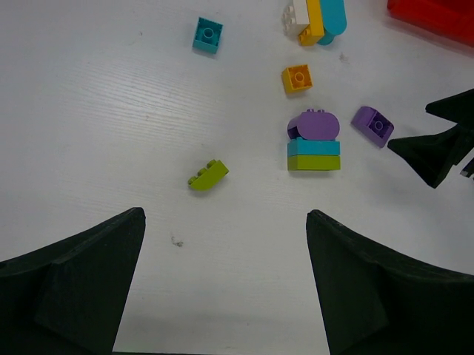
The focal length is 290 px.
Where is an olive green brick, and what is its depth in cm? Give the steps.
Location: (208, 175)
Edge pixels: (193, 189), (223, 163)
Apparent size = √((223 − 193)² + (189 − 163)²) = 40 px
Real size ≈ 4.7 cm
Distance from the camera = focal length × real size ÷ apparent size = 290 × 4.7 ÷ 40 = 34.1 cm
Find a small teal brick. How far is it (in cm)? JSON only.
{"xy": [208, 35], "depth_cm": 36.7}
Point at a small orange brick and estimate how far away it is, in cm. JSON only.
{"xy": [296, 78], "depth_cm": 39.8}
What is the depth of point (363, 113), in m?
0.417
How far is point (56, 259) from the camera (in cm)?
8.2
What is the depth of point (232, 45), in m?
0.387
